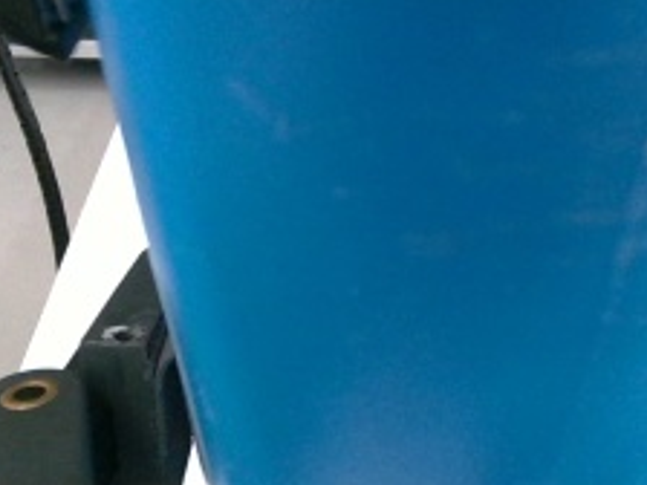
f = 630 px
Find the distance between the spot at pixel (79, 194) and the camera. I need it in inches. 56.9 in
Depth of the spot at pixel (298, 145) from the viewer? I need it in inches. 1.6 in
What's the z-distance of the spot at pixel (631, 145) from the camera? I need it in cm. 3.9 cm
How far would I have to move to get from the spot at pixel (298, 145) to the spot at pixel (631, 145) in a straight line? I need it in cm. 2.1 cm
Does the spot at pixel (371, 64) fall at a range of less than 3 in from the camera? yes
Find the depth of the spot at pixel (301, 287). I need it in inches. 1.9 in
